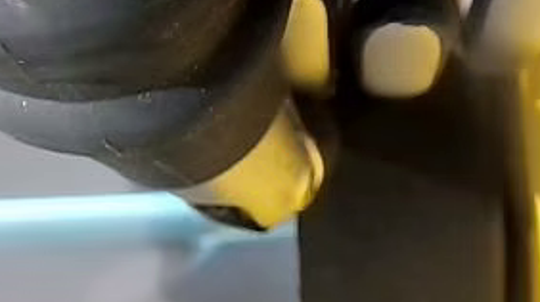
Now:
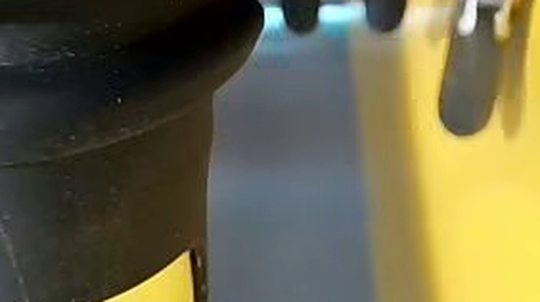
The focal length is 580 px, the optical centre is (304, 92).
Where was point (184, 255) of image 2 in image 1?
on the gripper
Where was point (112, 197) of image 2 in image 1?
on the gripper
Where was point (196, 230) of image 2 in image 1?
on the gripper
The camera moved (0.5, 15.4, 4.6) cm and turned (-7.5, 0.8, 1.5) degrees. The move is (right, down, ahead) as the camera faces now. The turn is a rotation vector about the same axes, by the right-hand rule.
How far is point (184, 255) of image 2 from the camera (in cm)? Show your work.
Same point in image 1: it moves with the camera, so can't triangulate
Depth by eye: about 7.8 cm
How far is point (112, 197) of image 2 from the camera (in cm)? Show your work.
Same point in image 1: it moves with the camera, so can't triangulate
Depth by eye: about 6.5 cm
